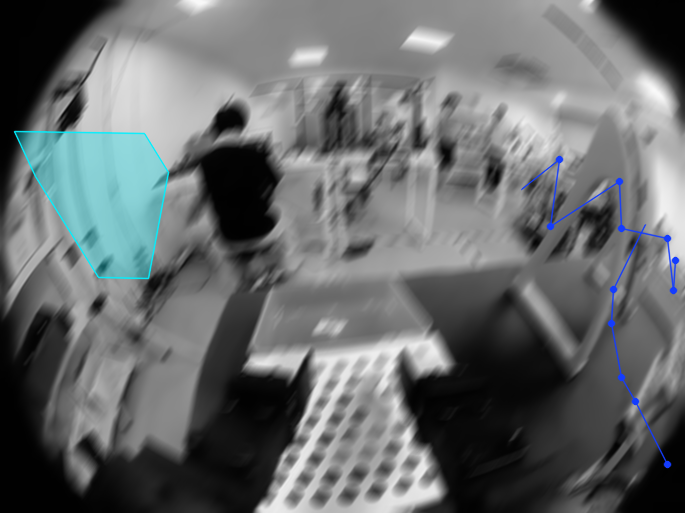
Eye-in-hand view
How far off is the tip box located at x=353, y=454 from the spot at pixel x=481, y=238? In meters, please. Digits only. 2.35
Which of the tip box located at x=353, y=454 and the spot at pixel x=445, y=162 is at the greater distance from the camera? spot at pixel x=445, y=162
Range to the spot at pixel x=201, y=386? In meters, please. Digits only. 0.16
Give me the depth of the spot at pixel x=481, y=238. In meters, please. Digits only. 2.02
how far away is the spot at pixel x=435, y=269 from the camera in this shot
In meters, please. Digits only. 1.62
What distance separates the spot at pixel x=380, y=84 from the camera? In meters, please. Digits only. 4.07
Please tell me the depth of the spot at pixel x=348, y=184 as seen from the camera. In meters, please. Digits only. 2.86
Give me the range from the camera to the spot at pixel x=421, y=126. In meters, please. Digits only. 4.65
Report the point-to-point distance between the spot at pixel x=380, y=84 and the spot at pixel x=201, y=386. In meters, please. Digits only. 5.98
